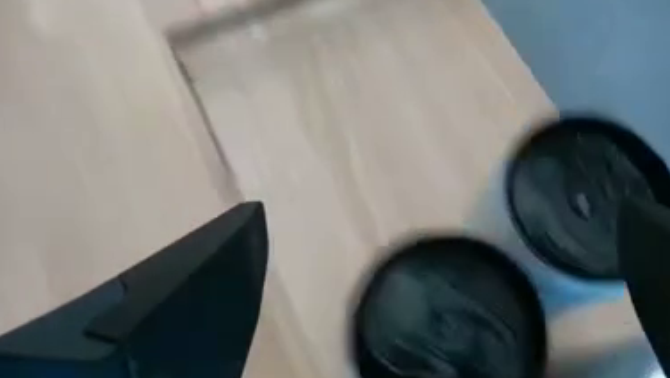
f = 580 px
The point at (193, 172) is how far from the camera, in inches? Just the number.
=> 19.4
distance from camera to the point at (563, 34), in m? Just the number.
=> 1.502
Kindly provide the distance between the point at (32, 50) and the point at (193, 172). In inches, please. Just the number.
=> 7.5
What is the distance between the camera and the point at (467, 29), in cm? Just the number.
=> 36.8
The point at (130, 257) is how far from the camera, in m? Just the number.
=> 0.468
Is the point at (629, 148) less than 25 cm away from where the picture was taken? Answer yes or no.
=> Yes
